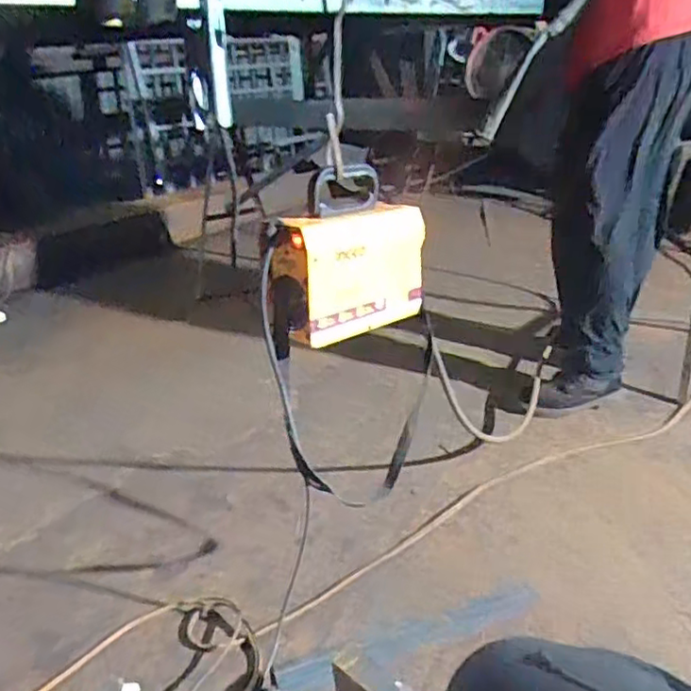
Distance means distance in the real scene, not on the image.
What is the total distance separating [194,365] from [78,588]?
978mm

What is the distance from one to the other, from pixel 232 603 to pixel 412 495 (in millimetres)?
465

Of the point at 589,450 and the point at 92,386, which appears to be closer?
the point at 589,450

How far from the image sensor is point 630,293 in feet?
6.778

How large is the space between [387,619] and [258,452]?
646mm

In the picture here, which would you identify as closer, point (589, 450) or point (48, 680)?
point (48, 680)

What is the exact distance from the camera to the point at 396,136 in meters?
2.561

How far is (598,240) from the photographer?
1.879 meters

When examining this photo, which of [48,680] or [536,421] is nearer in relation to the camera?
[48,680]

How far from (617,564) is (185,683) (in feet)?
2.673

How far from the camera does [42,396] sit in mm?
1972

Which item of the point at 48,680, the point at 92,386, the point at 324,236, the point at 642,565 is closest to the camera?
the point at 324,236

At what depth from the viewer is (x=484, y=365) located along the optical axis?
6.856ft

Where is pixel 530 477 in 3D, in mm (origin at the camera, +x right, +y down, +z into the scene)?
(429, 306, 1513)

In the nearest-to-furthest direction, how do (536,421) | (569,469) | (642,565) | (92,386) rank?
(642,565)
(569,469)
(536,421)
(92,386)

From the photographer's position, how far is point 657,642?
3.574ft

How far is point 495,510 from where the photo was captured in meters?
1.406

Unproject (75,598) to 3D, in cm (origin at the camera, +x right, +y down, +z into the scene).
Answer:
(-51.4, 48.1, 124.2)

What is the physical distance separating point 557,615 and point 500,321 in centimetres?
144.1

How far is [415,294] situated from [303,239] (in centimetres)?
26.1

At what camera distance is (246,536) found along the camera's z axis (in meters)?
1.373

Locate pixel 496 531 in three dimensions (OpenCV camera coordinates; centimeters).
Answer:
(31.2, 38.6, 134.9)

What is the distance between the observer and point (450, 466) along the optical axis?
156.4cm
